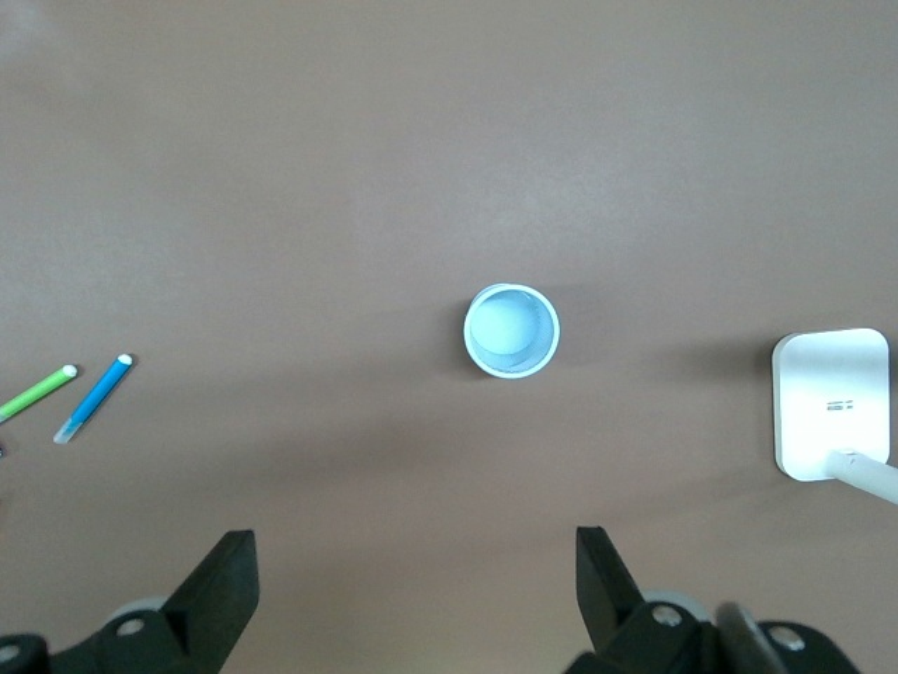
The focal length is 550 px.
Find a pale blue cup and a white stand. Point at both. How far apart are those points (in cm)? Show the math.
Pale blue cup: at (512, 329), depth ≈ 60.5 cm
White stand: at (831, 375), depth ≈ 59.1 cm
Offset across the image ≈ 35.3 cm
Depth offset = 60.5 - 59.1 = 1.4 cm
Distance = √(offset across the image² + depth offset²) = √(35.3² + 1.4²) = 35.3 cm
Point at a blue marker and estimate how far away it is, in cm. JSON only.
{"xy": [119, 368], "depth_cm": 61.1}
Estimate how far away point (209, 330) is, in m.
0.617
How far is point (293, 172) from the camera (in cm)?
59.5
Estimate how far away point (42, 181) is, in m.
0.602
